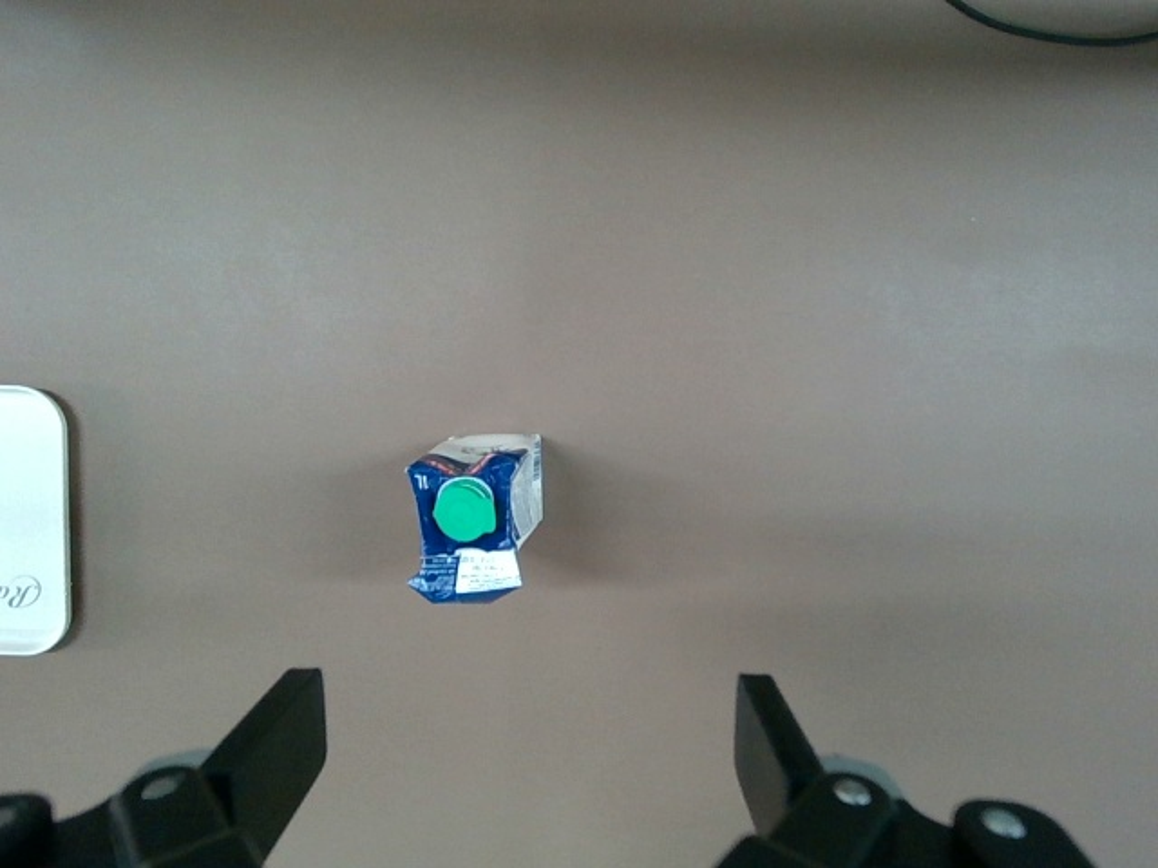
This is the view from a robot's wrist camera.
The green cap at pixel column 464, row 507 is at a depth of 15 inches.
